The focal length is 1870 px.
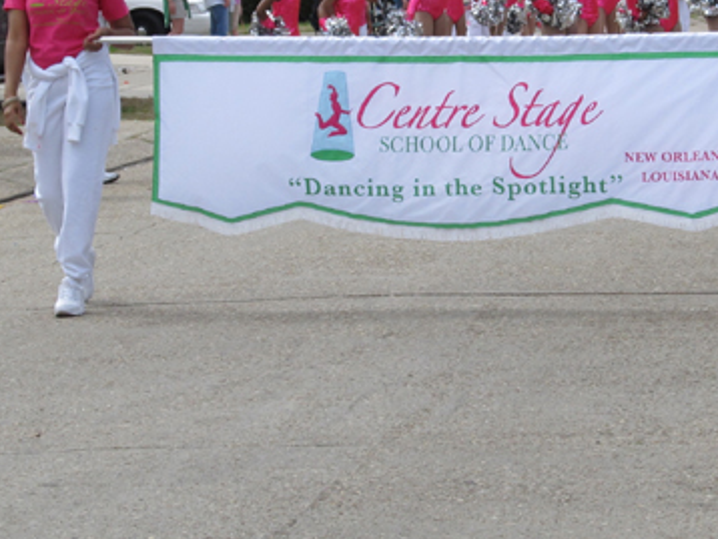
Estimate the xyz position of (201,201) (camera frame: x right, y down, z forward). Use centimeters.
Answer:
(-79, -34, 948)

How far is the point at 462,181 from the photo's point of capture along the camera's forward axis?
9.33 meters

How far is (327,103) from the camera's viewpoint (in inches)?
368

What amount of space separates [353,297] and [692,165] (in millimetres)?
1863

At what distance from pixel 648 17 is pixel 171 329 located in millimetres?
11354

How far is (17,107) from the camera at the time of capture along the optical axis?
31.7 feet

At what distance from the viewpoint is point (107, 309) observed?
31.4ft

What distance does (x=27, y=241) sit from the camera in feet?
40.2

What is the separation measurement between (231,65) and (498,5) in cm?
1150

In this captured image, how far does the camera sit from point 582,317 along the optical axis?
8.87m

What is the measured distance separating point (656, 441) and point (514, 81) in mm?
3039

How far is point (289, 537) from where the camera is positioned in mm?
5646

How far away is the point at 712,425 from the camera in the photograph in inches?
267

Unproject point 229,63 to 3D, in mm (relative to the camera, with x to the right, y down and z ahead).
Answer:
(-644, -1032, 9384)

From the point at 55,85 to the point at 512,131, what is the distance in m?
2.26

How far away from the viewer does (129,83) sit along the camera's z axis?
25.0 metres

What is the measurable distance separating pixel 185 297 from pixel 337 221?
1.00 metres

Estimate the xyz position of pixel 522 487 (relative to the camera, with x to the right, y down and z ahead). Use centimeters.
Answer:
(53, 71, 607)
